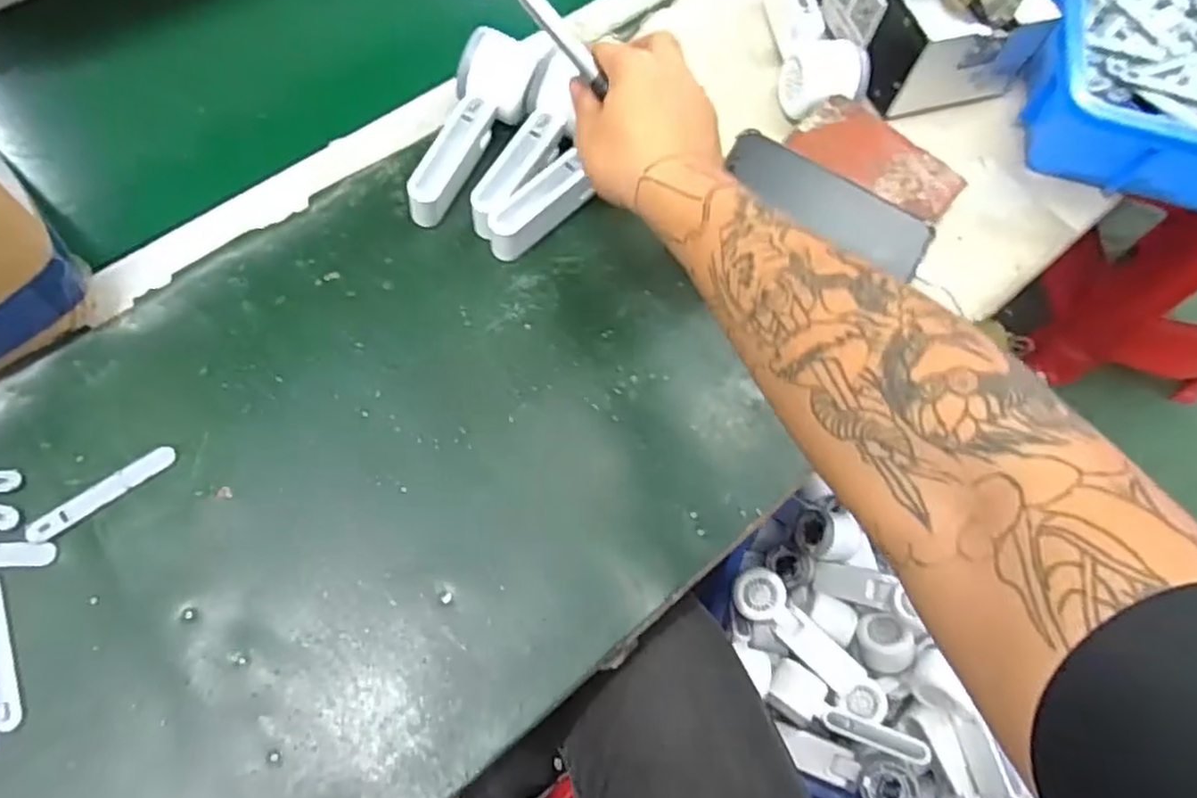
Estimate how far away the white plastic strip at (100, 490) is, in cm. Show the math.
Edge pixels: (27, 540), (175, 449)
True size ≈ 11.2 cm
Size in the image = √((175 − 27)² + (540 − 449)²) = 174 px
Focal length ≈ 690 px
Depth = focal length × true size ÷ size in the image = 690 × 11.2 ÷ 174 = 44.4 cm
